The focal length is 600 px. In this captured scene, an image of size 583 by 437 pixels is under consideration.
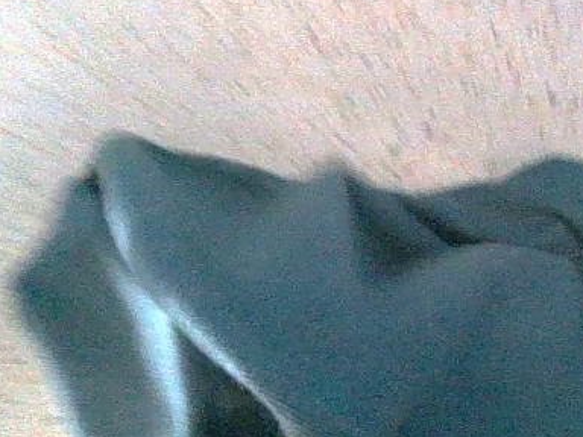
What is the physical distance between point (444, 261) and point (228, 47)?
127 millimetres

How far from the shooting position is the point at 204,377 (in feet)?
0.623

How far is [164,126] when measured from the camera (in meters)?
0.257

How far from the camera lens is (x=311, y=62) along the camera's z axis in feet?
0.802

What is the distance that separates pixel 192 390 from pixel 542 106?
16.2 centimetres

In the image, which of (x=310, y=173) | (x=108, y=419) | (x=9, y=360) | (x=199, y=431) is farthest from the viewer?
(x=9, y=360)

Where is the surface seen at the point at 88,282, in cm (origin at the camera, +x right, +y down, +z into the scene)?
(-7.4, 2.4, 22.7)

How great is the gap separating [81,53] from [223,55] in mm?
65

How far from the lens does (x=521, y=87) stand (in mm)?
221

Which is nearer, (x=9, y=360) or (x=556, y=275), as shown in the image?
(x=556, y=275)

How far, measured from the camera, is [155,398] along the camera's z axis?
0.208 meters

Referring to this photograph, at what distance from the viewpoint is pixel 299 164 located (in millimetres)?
240

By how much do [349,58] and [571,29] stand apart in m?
0.086

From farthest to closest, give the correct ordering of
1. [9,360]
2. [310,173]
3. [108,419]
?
[9,360] > [310,173] > [108,419]

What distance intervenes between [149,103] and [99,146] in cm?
2.8

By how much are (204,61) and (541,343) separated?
0.174 meters

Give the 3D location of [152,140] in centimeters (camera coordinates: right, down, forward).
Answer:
(-5.7, -3.2, 25.7)

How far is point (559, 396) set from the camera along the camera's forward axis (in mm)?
179

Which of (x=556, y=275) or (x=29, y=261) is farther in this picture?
(x=29, y=261)

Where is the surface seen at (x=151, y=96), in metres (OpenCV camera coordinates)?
(-0.058, -0.051, 0.261)

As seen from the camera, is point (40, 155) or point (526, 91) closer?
point (526, 91)

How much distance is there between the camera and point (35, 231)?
0.871ft

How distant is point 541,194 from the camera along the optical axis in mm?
211
